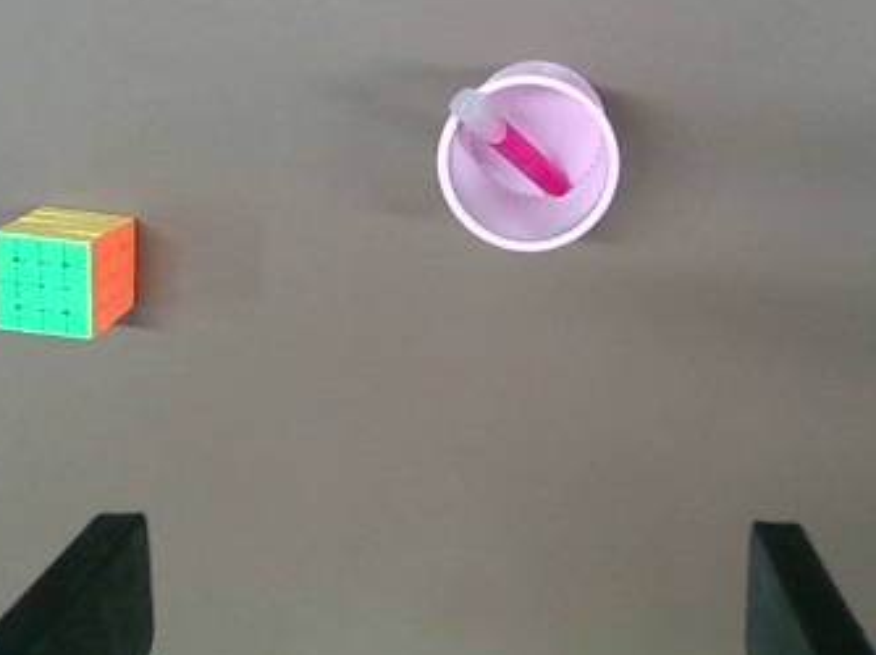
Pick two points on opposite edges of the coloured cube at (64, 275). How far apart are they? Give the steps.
True span ≈ 7.9 cm
Edges: (64, 208), (64, 336)
Span in pixels = 336 − 208 = 128 px
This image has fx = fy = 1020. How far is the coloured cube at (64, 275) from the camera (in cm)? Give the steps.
Distance from the camera = focal length × true span ÷ span in pixels = 1020 × 7.9 ÷ 128 = 63.0 cm
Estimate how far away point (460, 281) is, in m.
0.622
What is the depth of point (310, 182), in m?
0.614
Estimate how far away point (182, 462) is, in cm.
66.5
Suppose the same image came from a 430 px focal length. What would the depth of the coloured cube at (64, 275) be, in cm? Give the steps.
Distance from the camera = focal length × true span ÷ span in pixels = 430 × 7.9 ÷ 128 = 26.5 cm
